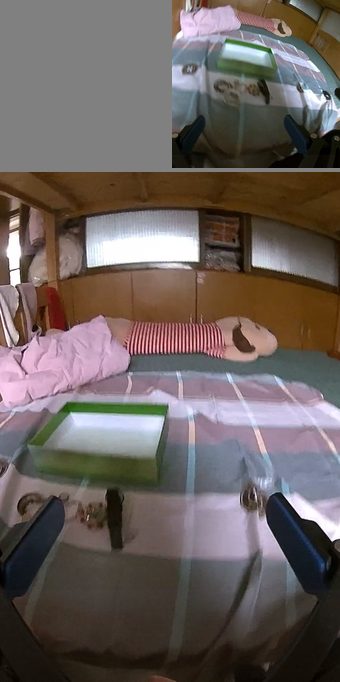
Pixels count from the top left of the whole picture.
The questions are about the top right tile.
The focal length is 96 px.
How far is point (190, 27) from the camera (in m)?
0.501
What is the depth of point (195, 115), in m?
0.270
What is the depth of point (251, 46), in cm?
53.7
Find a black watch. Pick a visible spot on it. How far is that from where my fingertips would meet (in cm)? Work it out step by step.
Where the fingertips would meet: at (243, 113), depth ~ 13.1 cm
Black watch: at (265, 89), depth ~ 38.8 cm
Ahead = object depth - fingertip depth = 38.8 - 13.1 = 25.7 cm
Right of the fingertips ~ 8.7 cm
Down from the fingertips ~ -3.1 cm
Straight-line distance = sqrt(ahead**2 + right**2 + down**2) = sqrt(25.7**2 + 8.7**2 + (-3.1)**2) = 27.3 cm
